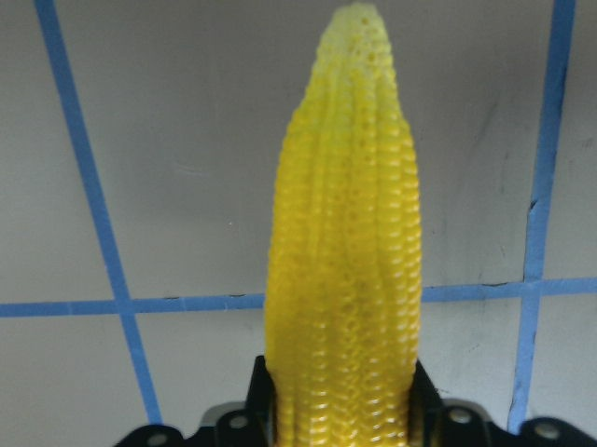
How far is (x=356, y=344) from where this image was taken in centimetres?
11.6

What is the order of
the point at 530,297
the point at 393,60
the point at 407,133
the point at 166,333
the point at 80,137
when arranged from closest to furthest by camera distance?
the point at 407,133 → the point at 393,60 → the point at 80,137 → the point at 530,297 → the point at 166,333

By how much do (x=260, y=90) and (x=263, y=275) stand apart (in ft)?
0.333

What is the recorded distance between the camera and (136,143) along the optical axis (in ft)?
0.731

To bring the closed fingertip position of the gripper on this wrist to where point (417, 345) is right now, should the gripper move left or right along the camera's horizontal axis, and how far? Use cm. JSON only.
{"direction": "right", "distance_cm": 2.3}

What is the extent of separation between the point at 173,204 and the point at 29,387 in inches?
6.77

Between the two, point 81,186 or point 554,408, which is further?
point 554,408

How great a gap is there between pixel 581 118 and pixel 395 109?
0.485ft

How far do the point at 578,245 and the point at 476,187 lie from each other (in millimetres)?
67

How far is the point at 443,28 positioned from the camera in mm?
197

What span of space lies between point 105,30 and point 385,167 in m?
0.167

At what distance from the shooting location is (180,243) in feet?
0.795

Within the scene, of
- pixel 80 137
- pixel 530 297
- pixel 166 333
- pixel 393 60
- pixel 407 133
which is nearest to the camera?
pixel 407 133

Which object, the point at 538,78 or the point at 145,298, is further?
the point at 145,298

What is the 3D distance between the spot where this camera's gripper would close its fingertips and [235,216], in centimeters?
10.8

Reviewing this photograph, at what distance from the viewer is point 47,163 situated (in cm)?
22.9

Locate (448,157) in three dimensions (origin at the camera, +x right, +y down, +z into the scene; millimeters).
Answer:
(74, -33, 218)

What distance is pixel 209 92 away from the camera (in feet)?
0.696

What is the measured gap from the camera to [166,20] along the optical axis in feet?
0.660

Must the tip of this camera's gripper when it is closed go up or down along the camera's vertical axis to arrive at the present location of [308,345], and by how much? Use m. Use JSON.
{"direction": "up", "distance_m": 0.026}

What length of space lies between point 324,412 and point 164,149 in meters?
0.155

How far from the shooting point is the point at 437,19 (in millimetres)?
196

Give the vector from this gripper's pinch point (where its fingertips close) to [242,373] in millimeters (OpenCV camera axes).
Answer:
(-49, 37, 112)

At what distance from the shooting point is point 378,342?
11.8cm

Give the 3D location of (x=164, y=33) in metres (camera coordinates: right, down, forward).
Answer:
(-0.065, -0.089, 0.203)

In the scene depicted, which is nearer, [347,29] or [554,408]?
[347,29]

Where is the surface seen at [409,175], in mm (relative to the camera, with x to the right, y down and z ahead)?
(28, -12, 114)
